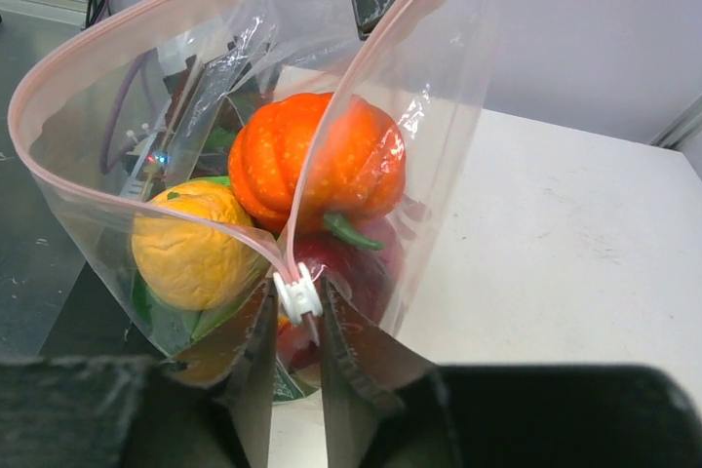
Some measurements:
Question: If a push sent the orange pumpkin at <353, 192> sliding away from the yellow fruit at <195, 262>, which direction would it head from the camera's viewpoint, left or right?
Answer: right

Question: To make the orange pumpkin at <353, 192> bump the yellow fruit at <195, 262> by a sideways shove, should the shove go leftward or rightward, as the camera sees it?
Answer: leftward

